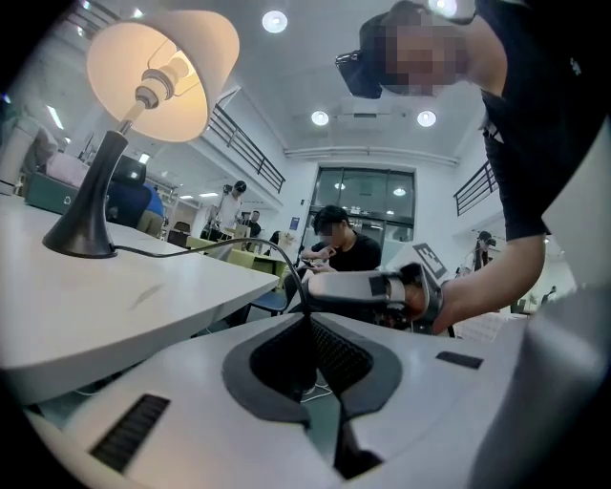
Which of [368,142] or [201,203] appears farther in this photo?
[201,203]

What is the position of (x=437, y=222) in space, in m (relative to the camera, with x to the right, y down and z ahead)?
(3.893, -0.636, 3.325)

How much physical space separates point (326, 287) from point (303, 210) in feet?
15.747

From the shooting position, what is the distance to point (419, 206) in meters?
3.580

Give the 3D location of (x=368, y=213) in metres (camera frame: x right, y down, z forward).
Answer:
(2.033, -0.960, 4.298)

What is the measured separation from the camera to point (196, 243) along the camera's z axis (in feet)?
4.659

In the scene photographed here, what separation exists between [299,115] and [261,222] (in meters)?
4.018

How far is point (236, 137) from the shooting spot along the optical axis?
301.3 centimetres

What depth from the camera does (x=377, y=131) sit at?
361.7 cm

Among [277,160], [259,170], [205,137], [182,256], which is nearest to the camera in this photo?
[182,256]

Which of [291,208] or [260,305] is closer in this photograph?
[260,305]

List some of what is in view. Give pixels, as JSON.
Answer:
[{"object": "bulb", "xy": [179, 67]}, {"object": "pale shade", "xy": [199, 67]}, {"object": "white tabletop", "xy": [143, 307]}, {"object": "thin black cord", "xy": [159, 255]}, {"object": "lamp", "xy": [102, 172]}]

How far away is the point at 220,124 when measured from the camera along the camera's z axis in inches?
99.18

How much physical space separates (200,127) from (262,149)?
4809mm

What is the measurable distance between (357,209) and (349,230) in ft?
12.889

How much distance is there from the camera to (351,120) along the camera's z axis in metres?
3.455

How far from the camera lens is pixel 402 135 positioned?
3.479 metres

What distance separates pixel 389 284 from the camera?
0.138 metres
